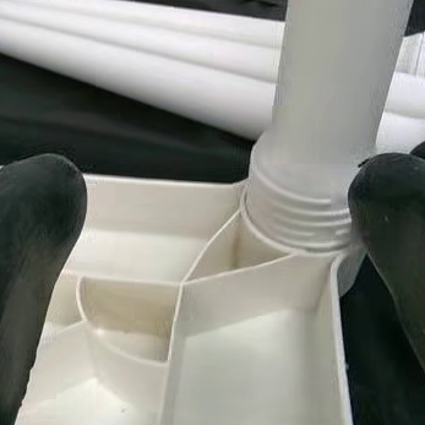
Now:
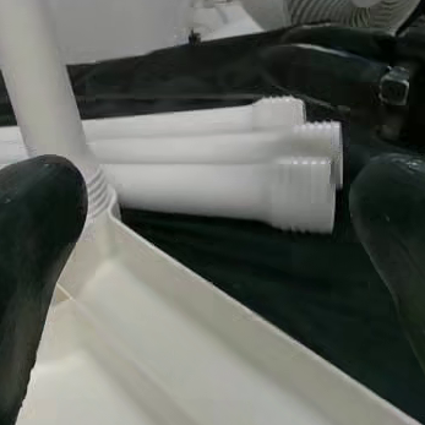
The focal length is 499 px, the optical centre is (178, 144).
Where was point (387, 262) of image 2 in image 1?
on the gripper
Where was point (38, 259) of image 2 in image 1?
on the gripper
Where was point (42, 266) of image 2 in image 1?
on the gripper
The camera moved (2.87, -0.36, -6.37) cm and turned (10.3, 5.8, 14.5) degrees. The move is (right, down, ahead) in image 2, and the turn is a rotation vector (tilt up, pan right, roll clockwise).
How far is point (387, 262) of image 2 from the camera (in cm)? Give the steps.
In image 1: it moves with the camera, so can't triangulate
Depth ≈ 8.9 cm
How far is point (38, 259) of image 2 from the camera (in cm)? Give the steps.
In image 1: it moves with the camera, so can't triangulate
Depth ≈ 7.5 cm
